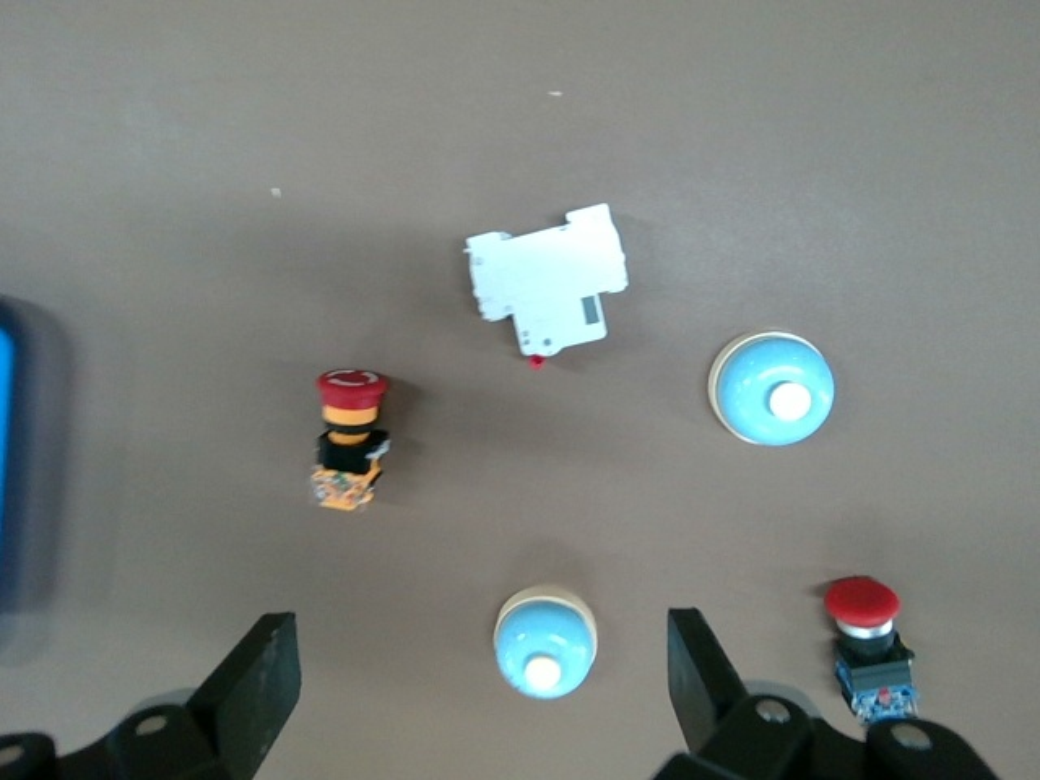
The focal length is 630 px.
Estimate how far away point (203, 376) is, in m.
0.385
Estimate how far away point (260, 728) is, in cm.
12.7
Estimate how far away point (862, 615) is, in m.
0.344
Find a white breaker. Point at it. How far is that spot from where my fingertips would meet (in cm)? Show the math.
Where the fingertips would meet: pixel (482, 621), depth ≈ 16.4 cm
White breaker: pixel (550, 296), depth ≈ 32.2 cm
Forward = object depth - fingertip depth = 32.2 - 16.4 = 15.8 cm
Right of the fingertips ≈ 2.4 cm
Down from the fingertips ≈ -10.9 cm
Straight-line distance = √(forward² + right² + down²) = √(15.8² + 2.4² + (-10.9)²) = 19.3 cm
